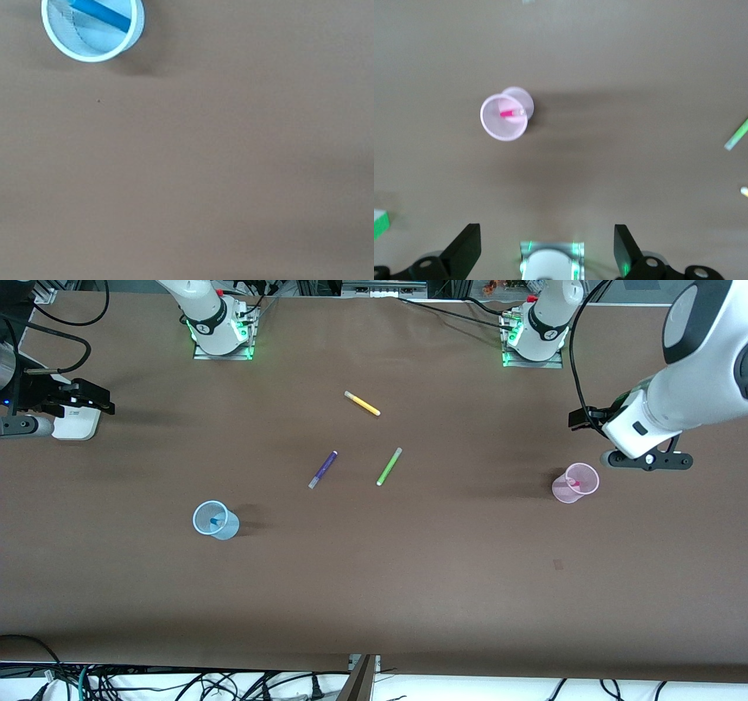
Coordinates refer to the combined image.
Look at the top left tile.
The point at x=150, y=238 lies at roughly 58.7 centimeters from the camera.
The range from the camera to the blue marker at x=88, y=6 is 45.9 centimeters.
From where the picture was taken, the point at x=11, y=216 is about 58.6 centimeters away.
Looking through the camera, the point at x=46, y=213 is about 58.3 centimeters away.
